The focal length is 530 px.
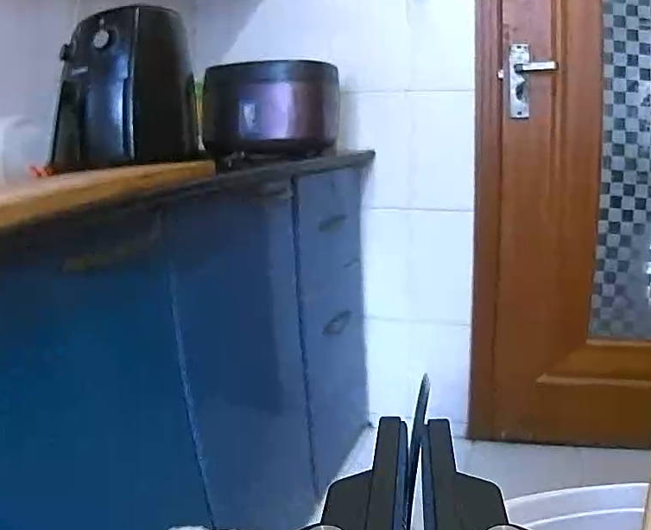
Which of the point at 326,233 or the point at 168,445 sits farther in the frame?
the point at 326,233

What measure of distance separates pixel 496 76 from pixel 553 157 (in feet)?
0.77

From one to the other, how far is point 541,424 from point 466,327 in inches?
13.49

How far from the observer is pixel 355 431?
1.41 meters

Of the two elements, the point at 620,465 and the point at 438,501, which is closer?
the point at 438,501

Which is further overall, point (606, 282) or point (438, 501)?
point (606, 282)

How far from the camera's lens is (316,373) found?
1140 mm

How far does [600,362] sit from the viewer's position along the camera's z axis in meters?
1.21

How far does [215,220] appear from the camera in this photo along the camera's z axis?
2.461 feet

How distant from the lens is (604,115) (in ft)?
3.56

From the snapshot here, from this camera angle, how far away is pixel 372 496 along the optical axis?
0.09 meters

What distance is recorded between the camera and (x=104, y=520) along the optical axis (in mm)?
535

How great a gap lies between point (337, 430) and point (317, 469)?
0.463 feet

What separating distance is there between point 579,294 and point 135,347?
40.67 inches

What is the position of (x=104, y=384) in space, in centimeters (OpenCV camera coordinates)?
(-25.1, 12.8, 55.2)

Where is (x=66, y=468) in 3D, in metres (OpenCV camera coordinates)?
(-0.282, 0.205, 0.489)

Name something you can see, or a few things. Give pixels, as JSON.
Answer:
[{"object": "thin blue utensil", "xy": [423, 403]}]

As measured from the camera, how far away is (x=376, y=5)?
1235 mm
